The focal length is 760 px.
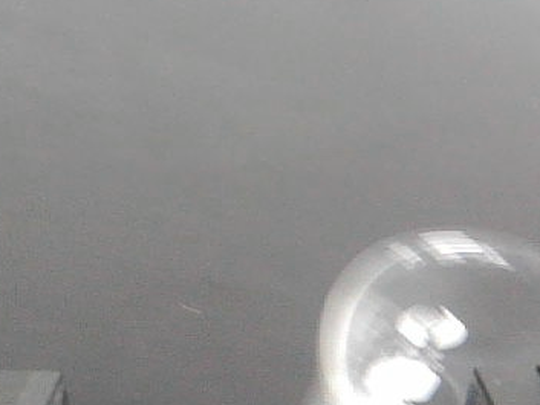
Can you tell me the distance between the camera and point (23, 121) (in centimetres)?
32.5

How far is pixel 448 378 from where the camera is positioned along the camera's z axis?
0.212m

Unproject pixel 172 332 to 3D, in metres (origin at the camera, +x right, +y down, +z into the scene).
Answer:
(-0.034, 0.046, 0.263)

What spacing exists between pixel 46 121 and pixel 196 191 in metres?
0.074

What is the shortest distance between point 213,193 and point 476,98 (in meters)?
0.156

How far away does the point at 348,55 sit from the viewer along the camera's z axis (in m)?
0.395

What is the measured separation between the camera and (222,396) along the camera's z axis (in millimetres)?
249

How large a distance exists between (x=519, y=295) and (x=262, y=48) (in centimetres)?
23.0

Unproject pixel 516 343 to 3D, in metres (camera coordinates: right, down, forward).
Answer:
(0.065, 0.037, 0.200)

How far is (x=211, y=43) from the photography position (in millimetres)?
384

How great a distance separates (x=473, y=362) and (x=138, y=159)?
169 mm

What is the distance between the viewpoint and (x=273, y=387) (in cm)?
25.4

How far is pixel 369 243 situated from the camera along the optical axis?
30.6 centimetres

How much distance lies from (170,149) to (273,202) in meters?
0.052

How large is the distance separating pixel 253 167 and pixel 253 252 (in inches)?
1.91

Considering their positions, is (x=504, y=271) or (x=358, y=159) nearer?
(x=504, y=271)

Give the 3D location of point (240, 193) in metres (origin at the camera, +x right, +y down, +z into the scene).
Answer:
(-0.012, -0.004, 0.315)

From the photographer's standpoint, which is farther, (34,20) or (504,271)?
(34,20)

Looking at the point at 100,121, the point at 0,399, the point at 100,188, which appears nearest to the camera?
the point at 0,399

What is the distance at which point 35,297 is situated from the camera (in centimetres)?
26.5

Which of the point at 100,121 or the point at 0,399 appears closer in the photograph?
the point at 0,399

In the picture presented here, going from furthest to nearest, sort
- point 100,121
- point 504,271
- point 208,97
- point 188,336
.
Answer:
point 208,97 > point 100,121 > point 188,336 > point 504,271

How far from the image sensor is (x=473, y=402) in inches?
4.25
